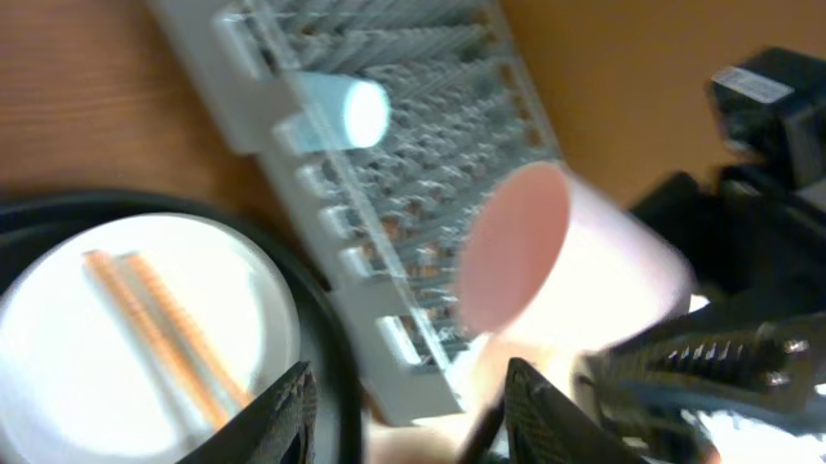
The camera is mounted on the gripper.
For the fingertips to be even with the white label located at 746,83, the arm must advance 95 millimeters.
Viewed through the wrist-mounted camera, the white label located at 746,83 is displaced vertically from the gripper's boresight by 54 millimeters up.
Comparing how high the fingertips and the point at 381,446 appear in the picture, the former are higher.
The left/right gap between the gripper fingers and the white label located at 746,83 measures 126 millimeters right.
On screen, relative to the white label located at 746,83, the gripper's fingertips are lower.
